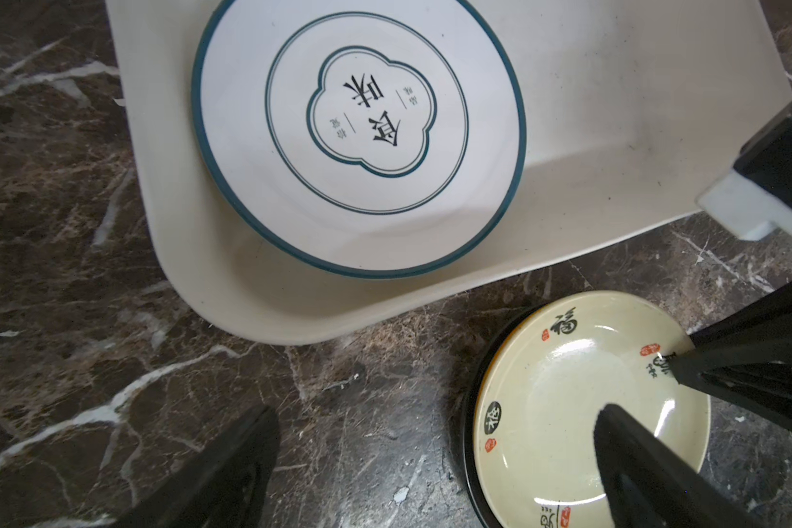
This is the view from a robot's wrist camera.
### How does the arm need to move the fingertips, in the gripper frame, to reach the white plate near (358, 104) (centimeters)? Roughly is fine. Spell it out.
Left: four centimetres, then up: seven centimetres, then forward: fourteen centimetres

